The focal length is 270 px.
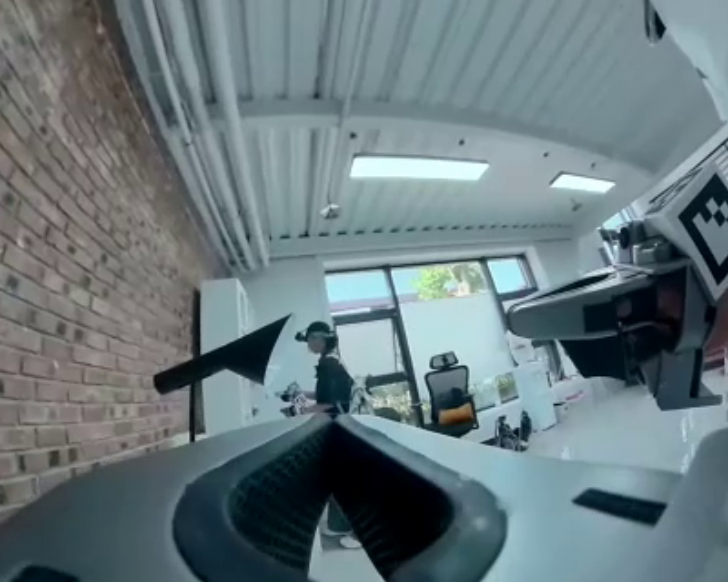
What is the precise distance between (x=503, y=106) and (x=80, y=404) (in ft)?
10.38

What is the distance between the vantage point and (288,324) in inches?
18.78

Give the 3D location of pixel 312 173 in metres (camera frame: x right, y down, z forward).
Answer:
(-0.463, -1.090, 2.383)

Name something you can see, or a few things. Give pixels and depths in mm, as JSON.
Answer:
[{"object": "lamp shade", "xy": [224, 355], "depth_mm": 453}]

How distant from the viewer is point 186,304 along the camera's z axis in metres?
1.53

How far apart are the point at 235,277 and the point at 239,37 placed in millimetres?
2452

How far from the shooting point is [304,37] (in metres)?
1.23

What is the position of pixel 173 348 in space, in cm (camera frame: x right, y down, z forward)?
(-102.5, 32.5, 127.4)

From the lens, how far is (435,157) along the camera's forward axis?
1.98 metres

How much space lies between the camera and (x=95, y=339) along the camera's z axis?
0.64 meters

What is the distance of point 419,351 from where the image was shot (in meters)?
3.58

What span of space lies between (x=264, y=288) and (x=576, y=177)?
370.0 cm

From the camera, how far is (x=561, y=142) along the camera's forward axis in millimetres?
2247

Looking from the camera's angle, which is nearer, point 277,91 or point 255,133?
point 277,91

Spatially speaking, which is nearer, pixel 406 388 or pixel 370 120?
pixel 370 120

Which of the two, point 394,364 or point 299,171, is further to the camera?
point 394,364

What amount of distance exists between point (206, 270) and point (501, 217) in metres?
4.01

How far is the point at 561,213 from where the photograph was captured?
4.23 meters
